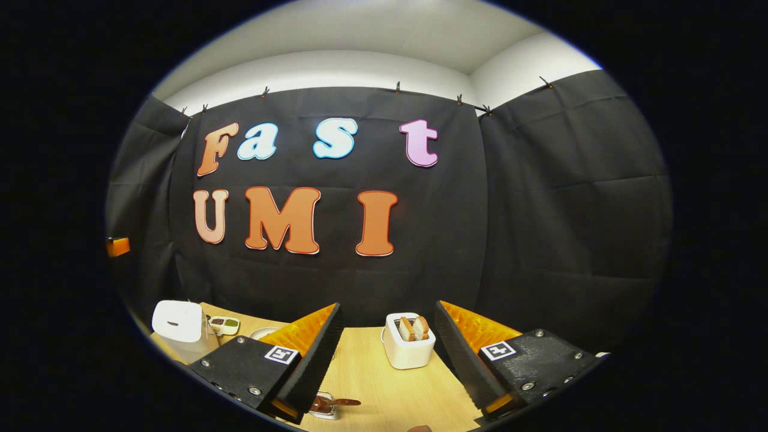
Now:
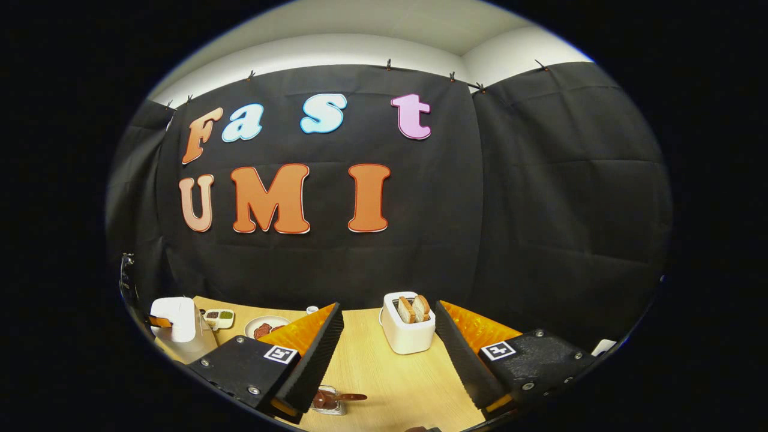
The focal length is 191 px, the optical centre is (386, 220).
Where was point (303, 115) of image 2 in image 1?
[316, 139]
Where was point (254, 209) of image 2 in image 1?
[266, 228]
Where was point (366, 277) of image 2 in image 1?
[371, 298]
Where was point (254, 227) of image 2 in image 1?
[266, 245]
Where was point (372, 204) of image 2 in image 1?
[380, 230]
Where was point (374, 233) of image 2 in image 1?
[380, 257]
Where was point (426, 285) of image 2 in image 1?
[429, 307]
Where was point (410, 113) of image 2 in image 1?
[417, 139]
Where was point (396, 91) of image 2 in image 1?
[405, 117]
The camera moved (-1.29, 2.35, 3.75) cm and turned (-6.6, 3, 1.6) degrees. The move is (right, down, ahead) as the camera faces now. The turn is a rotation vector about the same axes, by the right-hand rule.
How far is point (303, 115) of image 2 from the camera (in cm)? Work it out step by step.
In image 1: (316, 139)
Lens distortion: too large to triangulate
Estimated depth ≈ 64.6 cm
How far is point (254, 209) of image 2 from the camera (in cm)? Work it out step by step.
In image 1: (266, 228)
Lens distortion: too large to triangulate
Estimated depth ≈ 66.0 cm
